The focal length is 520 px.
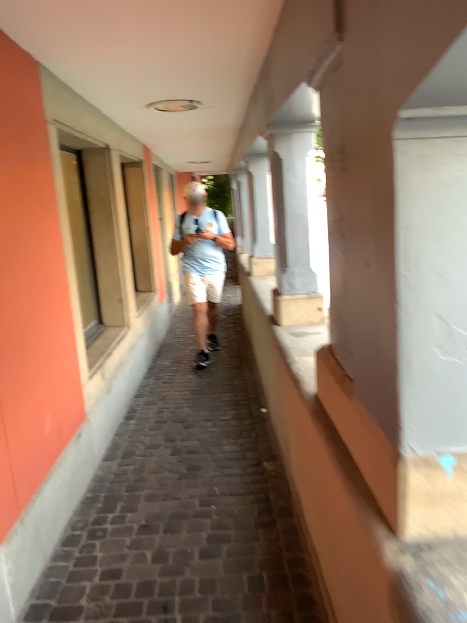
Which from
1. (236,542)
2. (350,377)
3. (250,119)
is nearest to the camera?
(350,377)

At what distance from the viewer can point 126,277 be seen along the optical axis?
4.27 metres

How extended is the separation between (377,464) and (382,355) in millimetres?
285

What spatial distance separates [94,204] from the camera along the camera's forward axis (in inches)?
154

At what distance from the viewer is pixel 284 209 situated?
2.94 m

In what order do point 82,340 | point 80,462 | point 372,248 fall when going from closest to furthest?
point 372,248 < point 80,462 < point 82,340

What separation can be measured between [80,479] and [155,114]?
256cm

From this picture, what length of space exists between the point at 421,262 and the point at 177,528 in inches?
70.6

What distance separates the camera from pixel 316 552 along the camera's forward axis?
189 cm

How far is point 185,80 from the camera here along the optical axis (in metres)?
2.90

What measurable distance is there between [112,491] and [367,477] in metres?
1.71

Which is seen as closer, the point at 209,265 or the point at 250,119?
the point at 250,119

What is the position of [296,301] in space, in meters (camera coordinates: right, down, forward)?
(0.37, -0.05, 3.06)

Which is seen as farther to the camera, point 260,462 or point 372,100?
point 260,462

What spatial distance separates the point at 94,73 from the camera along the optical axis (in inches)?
104

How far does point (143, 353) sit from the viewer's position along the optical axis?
14.6 feet

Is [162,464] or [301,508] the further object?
[162,464]

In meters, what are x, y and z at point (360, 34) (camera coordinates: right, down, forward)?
(0.27, -0.59, 1.11)

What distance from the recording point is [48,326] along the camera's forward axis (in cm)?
237

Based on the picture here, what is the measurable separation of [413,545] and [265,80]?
244 cm

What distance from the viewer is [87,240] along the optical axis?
155 inches

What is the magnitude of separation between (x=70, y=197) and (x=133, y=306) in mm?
1509

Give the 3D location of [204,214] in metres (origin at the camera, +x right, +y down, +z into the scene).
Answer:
(-0.27, -0.86, 4.67)
